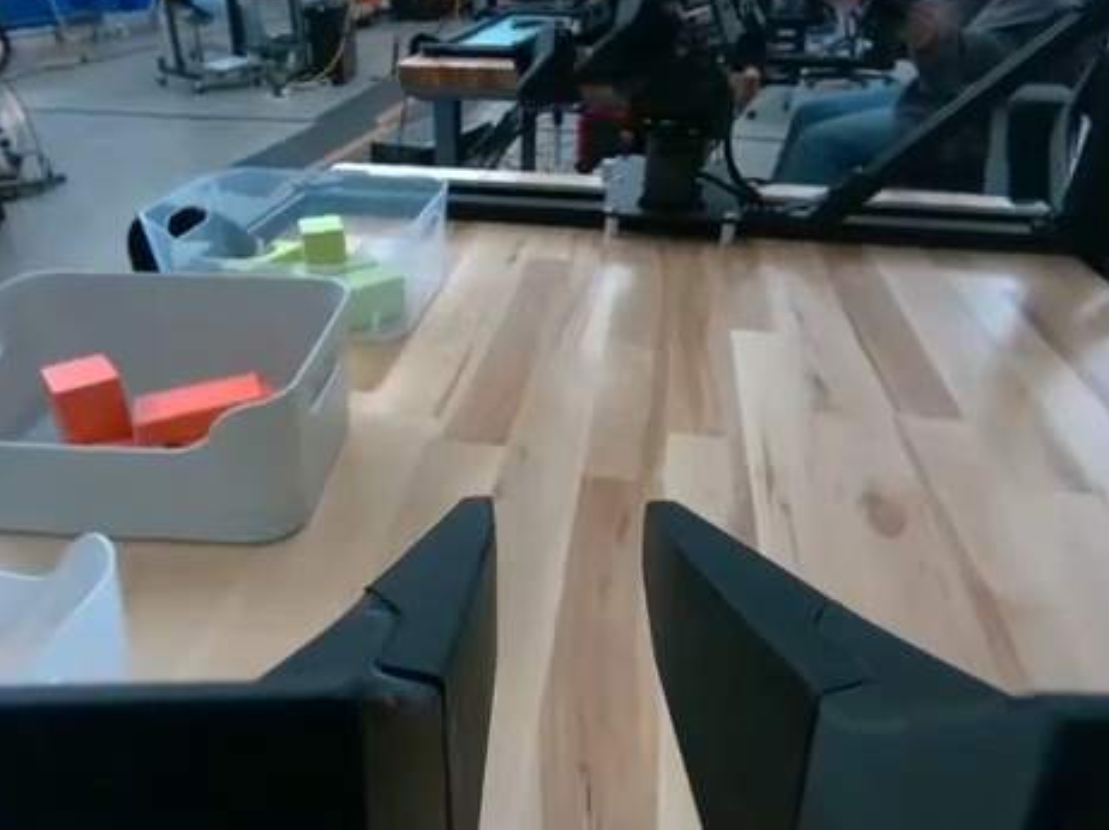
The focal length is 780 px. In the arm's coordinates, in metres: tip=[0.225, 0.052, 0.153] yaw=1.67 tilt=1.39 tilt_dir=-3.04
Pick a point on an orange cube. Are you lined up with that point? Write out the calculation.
Orange cube: at (87, 394)
Going straight down, the gripper lands: below the picture
Error right in the picture: about -0.215 m
Error up in the picture: about 0.231 m
Picture right, in the arm's axes = (cos(yaw), sin(yaw)) = (cos(1.67), sin(1.67)) = (-0.099, 0.995)
Picture up, in the arm's axes = (-sin(yaw), cos(yaw)) = (-0.995, -0.099)
Move = error right * picture right + error up * picture up = -0.215 * (-0.099, 0.995) + 0.231 * (-0.995, -0.099) = (-0.209, -0.237) m
Target = tip + move = (0.225, 0.052) + (-0.209, -0.237) = (0.016, -0.185) m
Distance to move = sqrt((-0.209)^2 + (-0.237)^2) = 0.316 m
Lined up (within 0.02 m)? 0.316 >= 0.02, so no
